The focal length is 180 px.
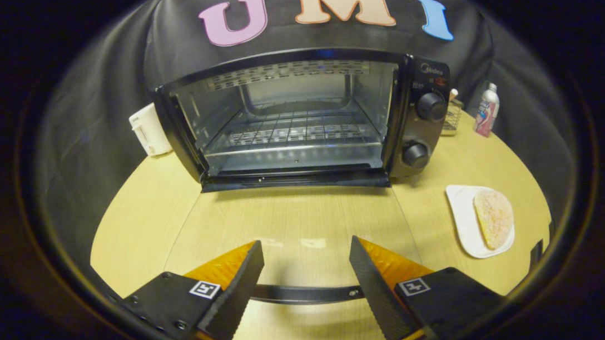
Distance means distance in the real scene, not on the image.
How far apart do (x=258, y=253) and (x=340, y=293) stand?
0.298ft

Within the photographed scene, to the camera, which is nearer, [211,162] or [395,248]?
[395,248]

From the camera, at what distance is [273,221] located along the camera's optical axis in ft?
0.703

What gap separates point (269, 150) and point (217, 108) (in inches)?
4.79

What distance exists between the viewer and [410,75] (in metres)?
0.130

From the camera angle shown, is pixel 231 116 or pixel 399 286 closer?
pixel 399 286

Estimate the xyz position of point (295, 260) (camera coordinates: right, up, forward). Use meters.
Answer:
(-0.008, -0.109, 0.170)

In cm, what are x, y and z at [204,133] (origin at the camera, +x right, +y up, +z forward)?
(-13.7, 6.0, 22.4)

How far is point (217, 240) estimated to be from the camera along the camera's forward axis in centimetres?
19.5

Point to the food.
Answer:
(494, 217)

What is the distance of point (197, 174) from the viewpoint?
23.5 centimetres

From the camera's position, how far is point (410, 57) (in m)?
0.116

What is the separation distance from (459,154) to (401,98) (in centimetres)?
29.3

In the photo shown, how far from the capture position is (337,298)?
0.420 feet

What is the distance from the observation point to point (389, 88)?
0.160m

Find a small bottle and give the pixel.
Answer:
(487, 111)

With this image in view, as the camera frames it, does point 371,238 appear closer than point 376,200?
Yes

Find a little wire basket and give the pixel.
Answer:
(451, 118)

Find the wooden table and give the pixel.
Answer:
(140,217)

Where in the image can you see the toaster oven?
[296,116]

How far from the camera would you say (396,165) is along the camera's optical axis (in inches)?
8.53

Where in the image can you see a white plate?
[465,217]

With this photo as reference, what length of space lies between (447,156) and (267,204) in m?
0.362
